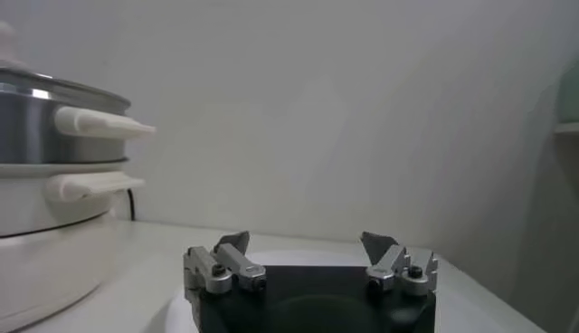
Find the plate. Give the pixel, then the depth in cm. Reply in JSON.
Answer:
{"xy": [298, 258], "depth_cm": 44.2}

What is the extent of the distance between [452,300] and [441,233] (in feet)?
0.919

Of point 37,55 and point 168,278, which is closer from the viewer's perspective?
point 168,278

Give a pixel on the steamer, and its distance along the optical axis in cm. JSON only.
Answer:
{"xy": [53, 182], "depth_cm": 25.3}

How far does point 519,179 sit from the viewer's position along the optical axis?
2.005ft

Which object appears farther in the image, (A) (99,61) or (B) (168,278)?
(A) (99,61)

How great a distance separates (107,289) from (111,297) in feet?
0.074

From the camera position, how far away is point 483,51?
589 mm

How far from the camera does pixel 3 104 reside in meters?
0.223

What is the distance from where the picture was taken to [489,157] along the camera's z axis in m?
0.608

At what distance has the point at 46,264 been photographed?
26.3 cm

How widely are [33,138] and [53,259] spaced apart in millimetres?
111

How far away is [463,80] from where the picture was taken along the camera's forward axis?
1.951 ft

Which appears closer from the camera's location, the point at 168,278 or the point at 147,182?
the point at 168,278

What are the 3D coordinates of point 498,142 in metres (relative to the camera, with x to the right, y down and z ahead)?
(0.424, -0.052, 0.605)

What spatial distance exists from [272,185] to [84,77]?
1.485 ft

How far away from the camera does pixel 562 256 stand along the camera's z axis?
0.623 metres

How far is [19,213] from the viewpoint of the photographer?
24.2 cm

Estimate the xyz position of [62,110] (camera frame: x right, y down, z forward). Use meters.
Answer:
(-0.199, -0.049, 0.254)
